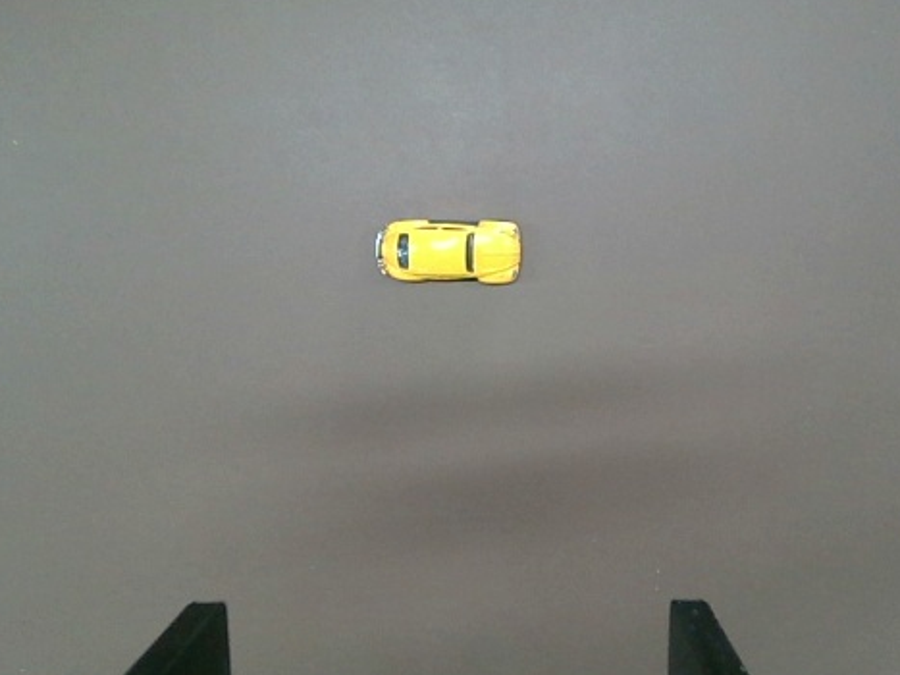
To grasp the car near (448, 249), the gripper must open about 43 millimeters.
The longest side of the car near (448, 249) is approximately 110 millimeters.
